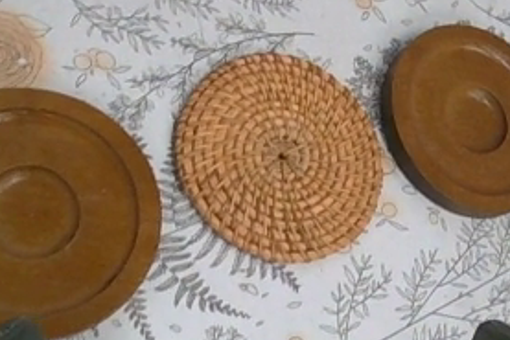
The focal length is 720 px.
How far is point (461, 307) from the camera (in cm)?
36.8
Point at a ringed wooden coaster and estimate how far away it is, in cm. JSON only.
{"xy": [23, 199], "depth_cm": 30.0}
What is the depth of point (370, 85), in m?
0.382
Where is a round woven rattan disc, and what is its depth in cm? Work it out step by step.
Location: (277, 151)
Opposite edges: (203, 81), (357, 235)
Span in the image = sqrt((357 - 203)^2 + (235 - 81)^2) = 218 px
Physical span ≈ 10.5 cm
Distance from the camera = focal length * physical span / span in the image = 720 * 10.5 / 218 = 34.7 cm
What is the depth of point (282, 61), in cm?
36.0
